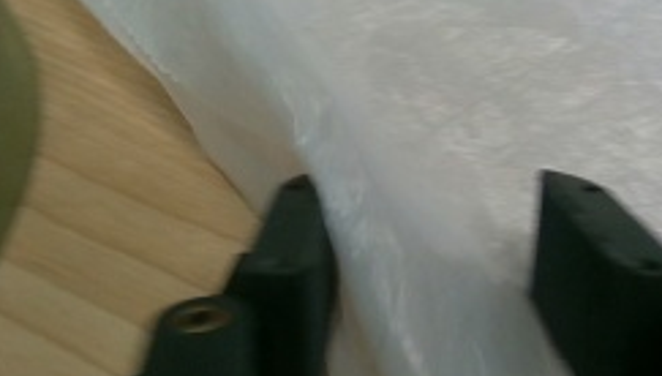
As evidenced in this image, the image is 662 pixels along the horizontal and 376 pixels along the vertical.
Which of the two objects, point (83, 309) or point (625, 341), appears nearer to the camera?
point (625, 341)

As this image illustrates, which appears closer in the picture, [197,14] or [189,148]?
[189,148]

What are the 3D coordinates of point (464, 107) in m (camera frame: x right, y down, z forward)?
(0.028, -0.017, 0.123)

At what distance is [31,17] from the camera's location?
0.150 meters

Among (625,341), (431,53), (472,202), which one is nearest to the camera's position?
(625,341)

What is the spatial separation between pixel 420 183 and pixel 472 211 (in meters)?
0.011

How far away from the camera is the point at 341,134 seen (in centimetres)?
11.6

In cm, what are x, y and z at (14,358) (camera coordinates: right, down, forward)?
(-5.4, 3.0, 10.8)

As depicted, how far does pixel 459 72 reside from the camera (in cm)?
12.9

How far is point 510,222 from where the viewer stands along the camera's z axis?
0.107 m

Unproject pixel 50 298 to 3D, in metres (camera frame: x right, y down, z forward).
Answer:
(-0.051, 0.020, 0.113)

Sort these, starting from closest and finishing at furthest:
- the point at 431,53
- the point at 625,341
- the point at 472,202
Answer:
the point at 625,341, the point at 472,202, the point at 431,53

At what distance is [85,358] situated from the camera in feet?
0.348

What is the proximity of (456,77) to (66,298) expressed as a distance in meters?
0.089

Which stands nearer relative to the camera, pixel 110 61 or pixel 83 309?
pixel 83 309

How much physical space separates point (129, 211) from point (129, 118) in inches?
0.94

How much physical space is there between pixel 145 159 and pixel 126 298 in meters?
0.031

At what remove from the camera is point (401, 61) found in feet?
0.439

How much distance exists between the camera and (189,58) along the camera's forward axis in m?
0.129

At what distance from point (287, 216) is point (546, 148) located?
0.060m

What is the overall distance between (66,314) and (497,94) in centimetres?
9.4

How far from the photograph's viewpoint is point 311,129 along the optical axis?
0.112m

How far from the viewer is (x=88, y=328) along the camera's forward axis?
0.358 ft
